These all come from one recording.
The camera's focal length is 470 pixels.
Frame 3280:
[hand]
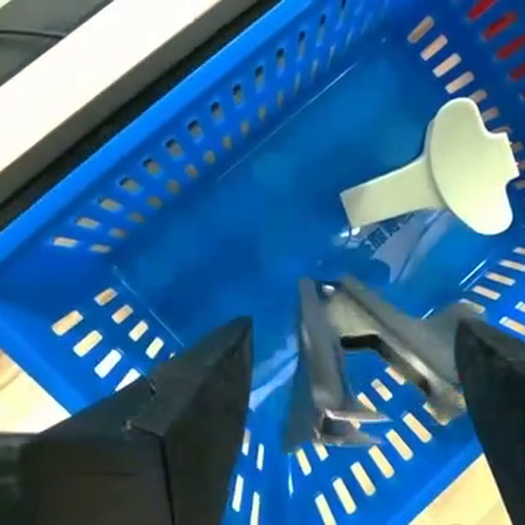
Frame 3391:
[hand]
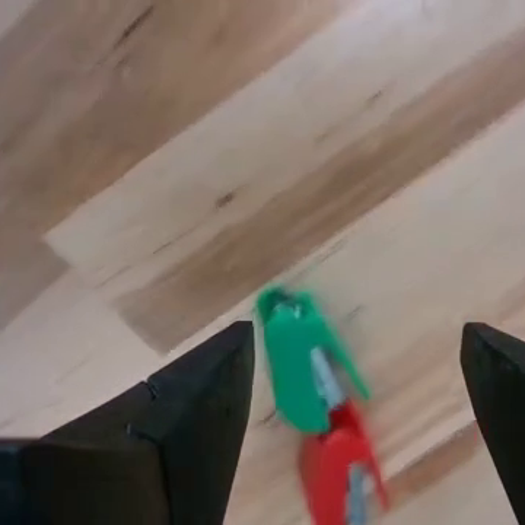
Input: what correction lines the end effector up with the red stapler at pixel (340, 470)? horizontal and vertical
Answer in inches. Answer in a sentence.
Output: It needs 0.1 inches left and 1.9 inches down.
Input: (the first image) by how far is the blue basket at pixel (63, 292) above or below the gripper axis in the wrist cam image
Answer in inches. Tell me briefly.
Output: A correction of 0.4 inches up.
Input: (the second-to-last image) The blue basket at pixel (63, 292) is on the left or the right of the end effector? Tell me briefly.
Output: Should be left.
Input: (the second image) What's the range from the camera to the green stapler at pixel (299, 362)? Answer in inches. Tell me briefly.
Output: Depth: 4.8 inches.
